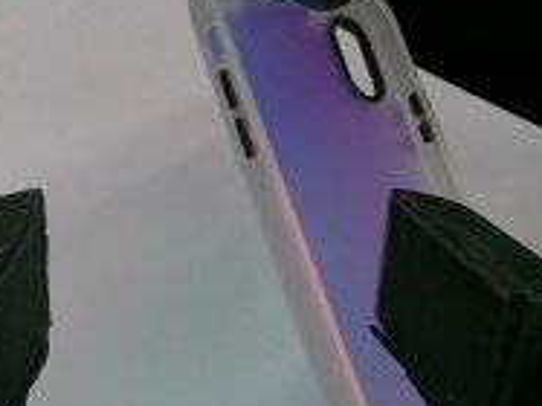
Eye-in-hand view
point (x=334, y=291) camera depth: 16 cm
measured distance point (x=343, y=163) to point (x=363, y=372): 6 cm
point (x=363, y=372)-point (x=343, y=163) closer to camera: Point (x=363, y=372)
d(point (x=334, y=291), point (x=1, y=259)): 9 cm
